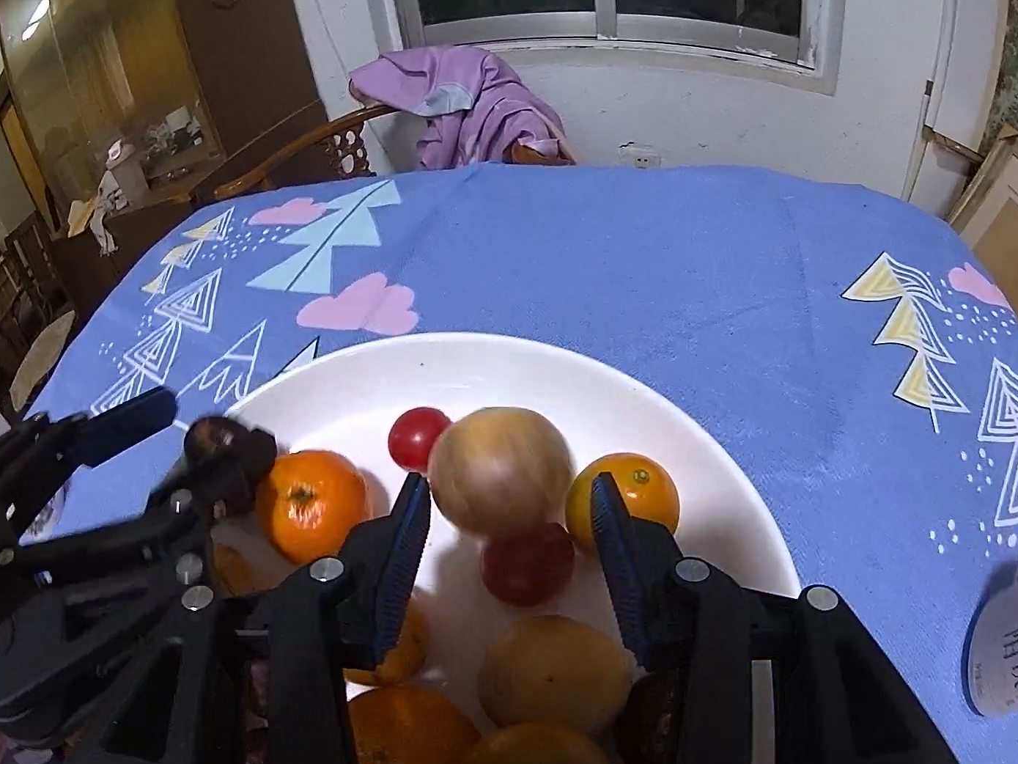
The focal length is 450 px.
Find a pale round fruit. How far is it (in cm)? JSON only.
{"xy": [499, 472], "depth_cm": 11.3}
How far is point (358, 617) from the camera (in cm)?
6.6
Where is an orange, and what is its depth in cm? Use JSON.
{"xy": [312, 509], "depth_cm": 13.8}
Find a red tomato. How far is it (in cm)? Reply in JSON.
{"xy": [528, 564], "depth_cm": 12.9}
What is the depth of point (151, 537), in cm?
7.9
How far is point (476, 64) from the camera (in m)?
0.718
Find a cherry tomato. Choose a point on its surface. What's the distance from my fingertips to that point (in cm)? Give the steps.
Where the fingertips would meet: at (516, 495), depth ≈ 12.9 cm
Cherry tomato: at (418, 437), depth ≈ 16.8 cm
Ahead = object depth - fingertip depth = 16.8 - 12.9 = 3.9 cm
Right of the fingertips ≈ -3.7 cm
Down from the fingertips ≈ -1.1 cm
Total distance = sqrt(ahead^2 + right^2 + down^2) = sqrt(3.9^2 + (-3.7)^2 + (-1.1)^2) = 5.5 cm
